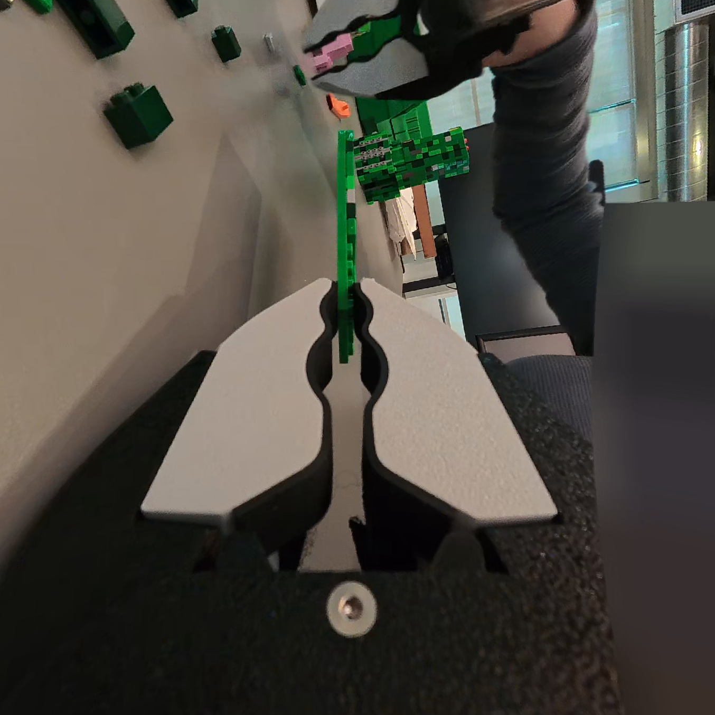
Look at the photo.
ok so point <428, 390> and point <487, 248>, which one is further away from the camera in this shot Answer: point <487, 248>
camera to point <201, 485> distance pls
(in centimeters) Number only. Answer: 6.9
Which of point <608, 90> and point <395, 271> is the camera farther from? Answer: point <608, 90>
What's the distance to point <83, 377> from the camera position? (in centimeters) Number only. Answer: 8.2
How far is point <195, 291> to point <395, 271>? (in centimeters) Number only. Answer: 74.6
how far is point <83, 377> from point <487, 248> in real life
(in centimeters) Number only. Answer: 308.3
